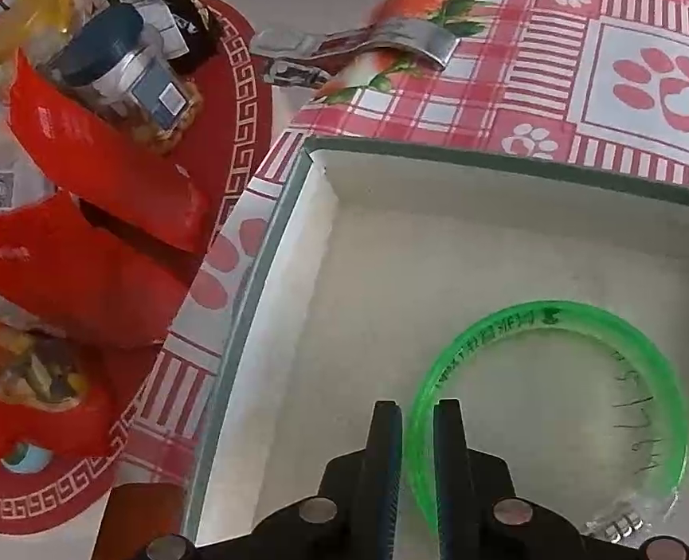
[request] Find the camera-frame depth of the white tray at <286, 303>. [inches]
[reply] From where the picture was taken, the white tray at <286, 303> is about 5.8 inches away.
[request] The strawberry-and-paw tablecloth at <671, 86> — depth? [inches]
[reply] The distance from the camera to the strawberry-and-paw tablecloth at <671, 86> is 6.0 inches.
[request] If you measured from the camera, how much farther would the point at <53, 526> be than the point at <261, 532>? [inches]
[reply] Taking the point at <261, 532> as the reference, the point at <53, 526> is farther away by 12.3 inches.
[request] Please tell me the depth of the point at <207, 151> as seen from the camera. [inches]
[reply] From the lens, the point at <207, 151> is about 18.4 inches away.
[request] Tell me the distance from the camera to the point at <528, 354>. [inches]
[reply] The point at <528, 354> lies at roughly 5.1 inches from the camera.
